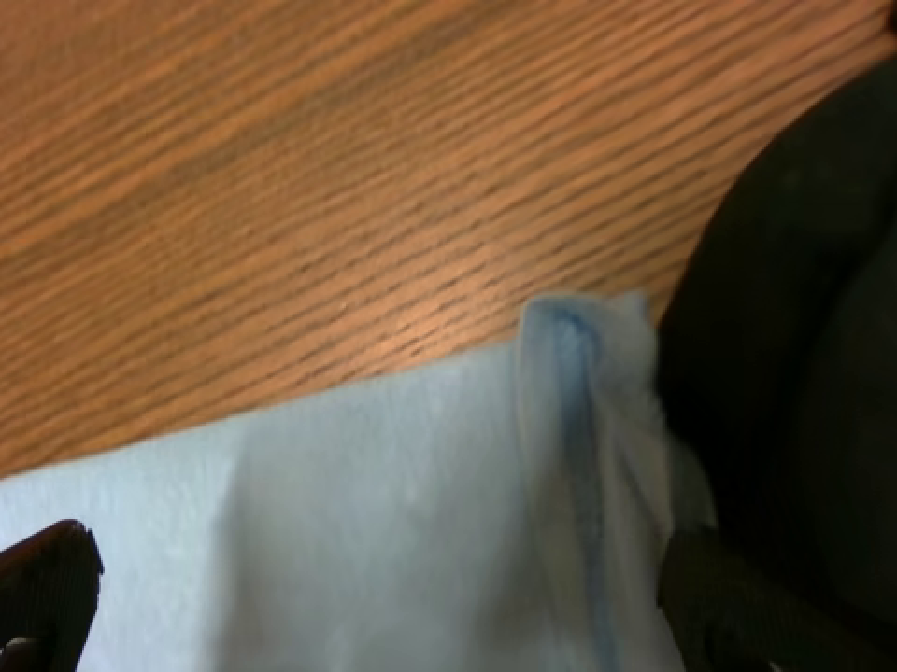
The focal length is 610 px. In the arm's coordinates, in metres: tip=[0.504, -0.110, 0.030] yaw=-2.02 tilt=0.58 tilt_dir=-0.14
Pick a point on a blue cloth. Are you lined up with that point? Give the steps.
Blue cloth: pixel (415, 521)
Spot straight below the gripper: (411, 515)
Gap right in the picture ≈ 0.001 m
Gap up in the picture ≈ -0.002 m
Picture right, in the arm's axes = (cos(yaw), sin(yaw)) = (cos(-2.02), sin(-2.02)) = (-0.434, -0.901)
Picture up, in the arm's axes = (-sin(yaw), cos(yaw)) = (0.901, -0.434)
Move = gap right × picture right + gap up × picture up = 0.001 × (-0.434, -0.901) + (-0.002) × (0.901, -0.434) = (-0.002, 0.000) m
New position = tip + move = (0.504, -0.110) + (-0.002, 0.000) = (0.502, -0.110) m
Distance to move = √((-0.002)² + 0.000²) = 0.002 m
Lined up (within 0.02 m)? 0.002 < 0.02, so yes
